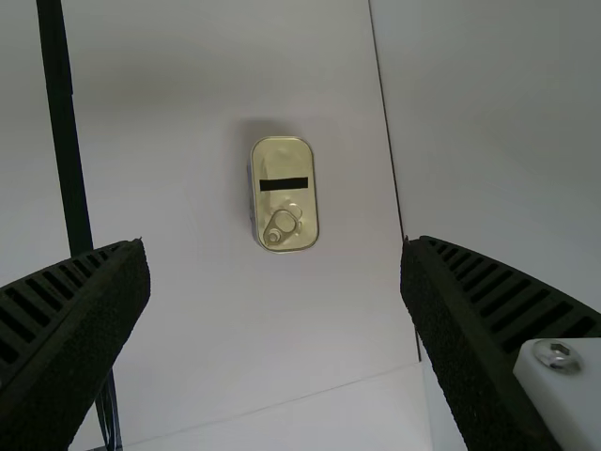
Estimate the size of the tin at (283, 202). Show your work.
Physical size ~ 9.9 cm
Endpoints: (278, 136), (287, 251)
Apparent size = sqrt((287 - 278)**2 + (251 - 136)**2) = 115 px
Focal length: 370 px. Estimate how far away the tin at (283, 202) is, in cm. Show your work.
Depth = focal length * physical size / apparent size = 370 * 9.9 / 115 = 31.9 cm
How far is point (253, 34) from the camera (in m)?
0.365
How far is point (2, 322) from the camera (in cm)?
7.4
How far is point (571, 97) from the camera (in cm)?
22.4
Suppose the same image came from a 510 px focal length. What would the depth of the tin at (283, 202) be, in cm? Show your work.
Depth = focal length * physical size / apparent size = 510 * 9.9 / 115 = 43.9 cm
